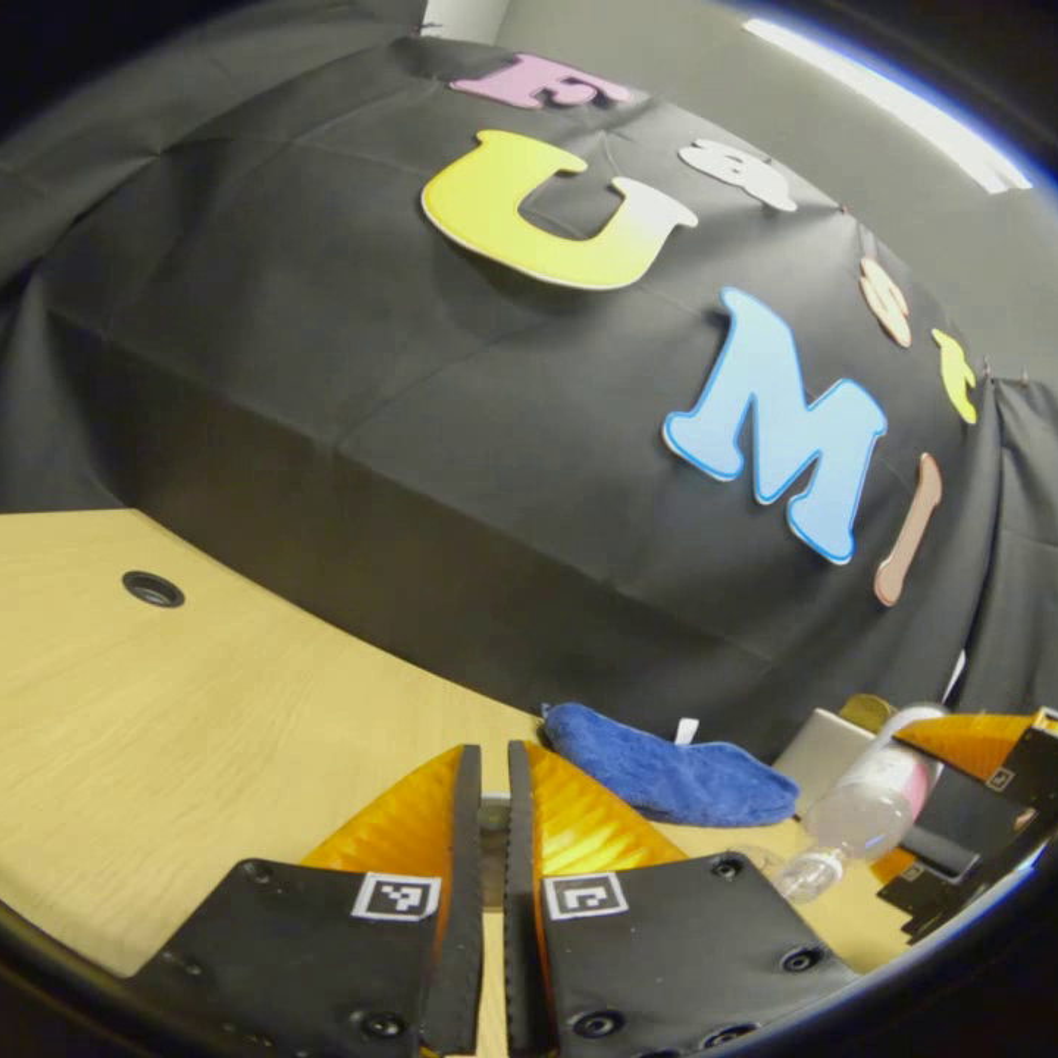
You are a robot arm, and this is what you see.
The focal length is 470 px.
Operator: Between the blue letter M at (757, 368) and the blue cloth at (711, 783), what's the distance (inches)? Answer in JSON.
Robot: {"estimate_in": 23.3}
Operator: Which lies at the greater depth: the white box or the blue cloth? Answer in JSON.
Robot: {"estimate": "white box"}
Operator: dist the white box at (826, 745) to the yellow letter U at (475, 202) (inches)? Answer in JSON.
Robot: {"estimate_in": 37.6}
